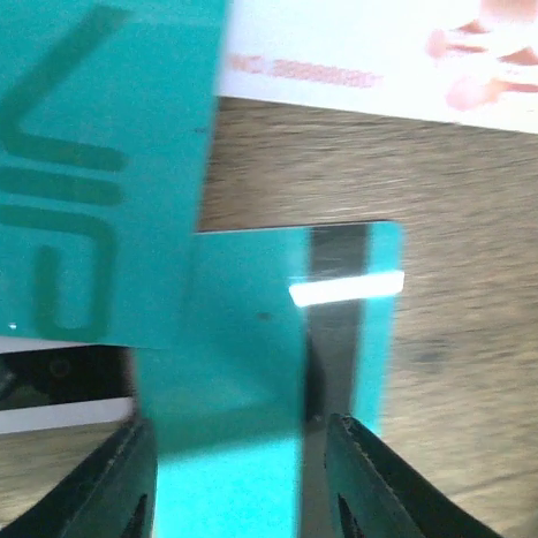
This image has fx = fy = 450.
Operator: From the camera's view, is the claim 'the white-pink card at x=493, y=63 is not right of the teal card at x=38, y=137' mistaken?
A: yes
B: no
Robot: A
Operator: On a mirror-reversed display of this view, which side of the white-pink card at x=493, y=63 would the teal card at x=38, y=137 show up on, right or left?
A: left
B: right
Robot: B
